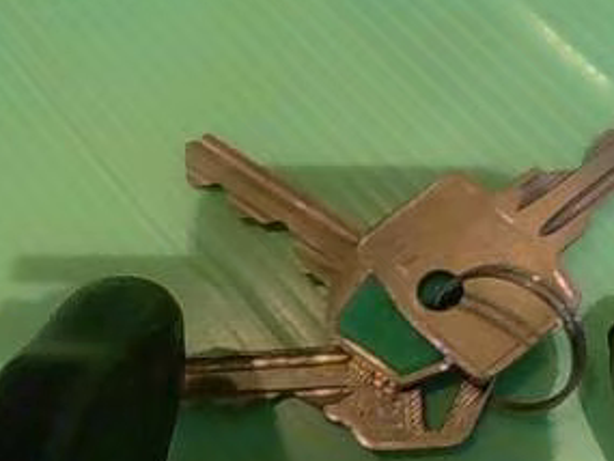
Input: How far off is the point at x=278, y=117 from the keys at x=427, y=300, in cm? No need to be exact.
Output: 4 cm
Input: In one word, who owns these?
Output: Unknown
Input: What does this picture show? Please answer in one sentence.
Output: A few metal keys on a ring lie on a shiny green surface, with a dark gripper finger at the left edge.
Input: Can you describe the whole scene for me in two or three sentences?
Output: A small bunch of brownish metal keys, joined by a metal ring, rests on a glossy green surface with faint diagonal lines. The keys fan out in different directions, and one runs off the right side of the view. A dark, rounded gripper finger shows at the lower left, and a sliver of something dark is at the right edge.
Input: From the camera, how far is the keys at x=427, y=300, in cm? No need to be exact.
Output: 11 cm
